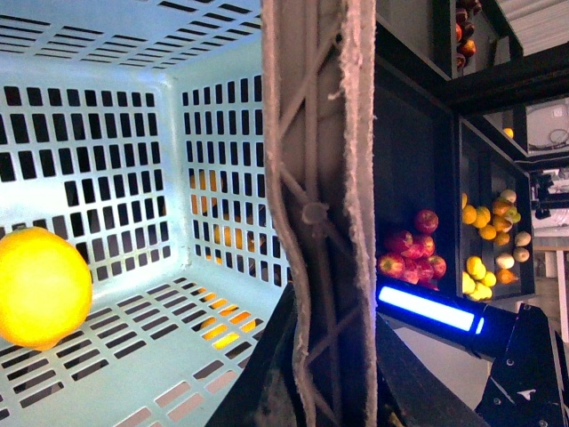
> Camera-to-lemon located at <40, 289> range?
0.230 m.
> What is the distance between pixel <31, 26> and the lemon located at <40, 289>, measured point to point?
0.157 m.
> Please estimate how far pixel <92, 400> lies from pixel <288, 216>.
0.228 m.
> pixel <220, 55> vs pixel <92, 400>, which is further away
Pixel <220, 55>.
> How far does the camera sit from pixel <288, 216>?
0.073 m.
